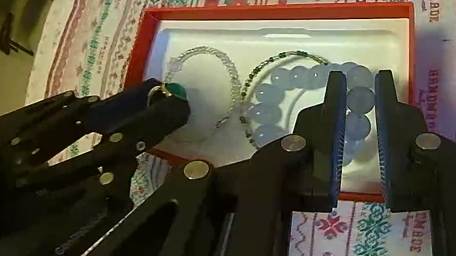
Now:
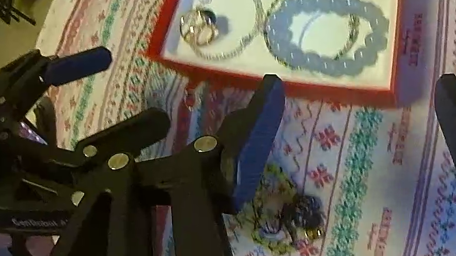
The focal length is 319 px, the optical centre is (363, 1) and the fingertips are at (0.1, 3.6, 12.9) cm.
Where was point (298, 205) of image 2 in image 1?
out of view
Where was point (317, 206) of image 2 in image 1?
out of view
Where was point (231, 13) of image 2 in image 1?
[203, 84]
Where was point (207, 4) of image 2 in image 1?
[177, 73]
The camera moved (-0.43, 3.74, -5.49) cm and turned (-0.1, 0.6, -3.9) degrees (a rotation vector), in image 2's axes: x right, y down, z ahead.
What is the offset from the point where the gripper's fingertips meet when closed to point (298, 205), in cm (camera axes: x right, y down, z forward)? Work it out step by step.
In image 1: out of view, so can't triangulate
Estimated depth ≈ 19.5 cm
Right of the camera ≈ -4.8 cm
Down from the camera ≈ 14.9 cm
Offset = (right, down, depth) - fingertips = (-4.8, 14.9, 19.5) - (0.1, 3.6, 12.9) = (-4.9, 11.3, 6.6) cm
Would the fingertips close on that exact spot? no
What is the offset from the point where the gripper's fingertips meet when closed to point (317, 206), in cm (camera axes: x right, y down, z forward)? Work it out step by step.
In image 1: out of view, so can't triangulate
Estimated depth ≈ 19.3 cm
Right of the camera ≈ -3.3 cm
Down from the camera ≈ 14.7 cm
Offset = (right, down, depth) - fingertips = (-3.3, 14.7, 19.3) - (0.1, 3.6, 12.9) = (-3.4, 11.1, 6.4) cm
Would the fingertips close on that exact spot? no
